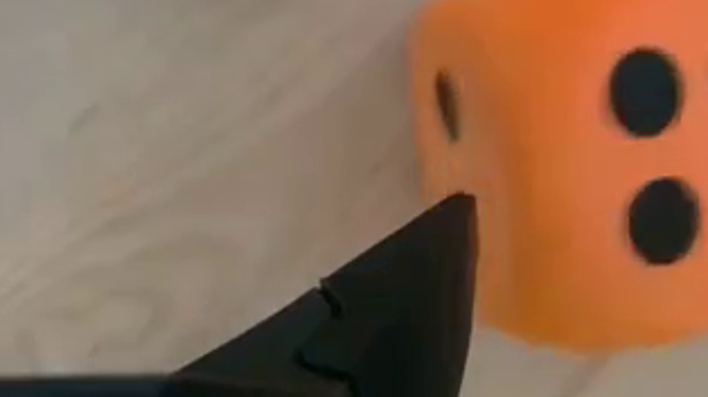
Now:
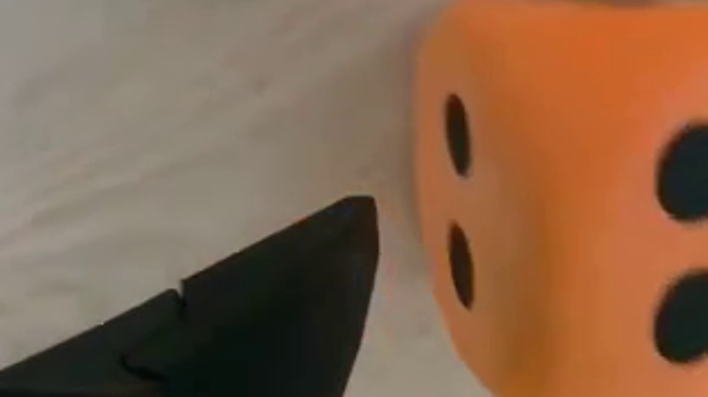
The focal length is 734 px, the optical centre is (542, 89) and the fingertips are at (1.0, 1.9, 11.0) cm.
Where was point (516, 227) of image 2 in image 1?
[501, 172]
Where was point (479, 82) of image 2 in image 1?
[457, 57]
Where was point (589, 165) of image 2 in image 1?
[550, 97]
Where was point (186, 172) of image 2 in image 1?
[221, 177]
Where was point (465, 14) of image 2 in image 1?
[442, 4]
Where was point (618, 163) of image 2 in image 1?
[575, 94]
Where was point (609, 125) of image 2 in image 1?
[562, 61]
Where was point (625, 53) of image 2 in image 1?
[569, 1]
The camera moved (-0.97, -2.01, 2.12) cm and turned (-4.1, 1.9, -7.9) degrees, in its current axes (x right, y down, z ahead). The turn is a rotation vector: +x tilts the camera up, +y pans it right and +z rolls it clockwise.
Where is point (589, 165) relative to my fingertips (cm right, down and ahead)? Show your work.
In image 1: (550, 97)
Lens distortion: small
Without the rotation = (550, 97) rotated by (4.1, -1.9, 7.9) degrees = (528, 44)
Parallax in y = 44 − 165 = -121 px
Pixels from centre = 44 − 89 = -45 px
Depth = (focal length × move down − pixels from centre × move ahead) ÷ parallax = (734 × (-2.01) − (-45) × 2.12) ÷ (-121) = (-1475.34 − (-95.4)) ÷ (-121) = -1379.94 ÷ (-121) = 11.4 cm
Right of the camera = (x − centre x) × depth ÷ focal length = (589 − 542) × 11.4 ÷ 734 = 0.7 cm
Down from the camera = (y − centre y) × depth ÷ focal length = (165 − 89) × 11.4 ÷ 734 = 1.2 cm
Offset = (right, down, depth) − fingertips = (0.7, 1.2, 11.4) − (1.0, 1.9, 11.0) = (-0.3, -0.7, 0.4) cm
Would closing now pinch that exact spot? maybe
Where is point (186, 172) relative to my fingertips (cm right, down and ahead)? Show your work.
In image 1: (221, 177)
Lens distortion: small
Without the rotation = (221, 177) rotated by (4.1, -1.9, 7.9) degrees = (187, 78)
Parallax in y = 78 − 172 = -94 px
Pixels from centre = 78 − 89 = -11 px
Depth = (focal length × move down − pixels from centre × move ahead) ÷ parallax = (734 × (-2.01) − (-11) × 2.12) ÷ (-94) = (-1475.34 − (-23.32)) ÷ (-94) = -1452.02 ÷ (-94) = 15.4 cm
Right of the camera = (x − centre x) × depth ÷ focal length = (186 − 542) × 15.4 ÷ 734 = -7.5 cm
Down from the camera = (y − centre y) × depth ÷ focal length = (172 − 89) × 15.4 ÷ 734 = 1.7 cm
Offset = (right, down, depth) − fingertips = (-7.5, 1.7, 15.4) − (1.0, 1.9, 11.0) = (-8.5, -0.2, 4.4) cm
Would closing now pinch that exact spot? no
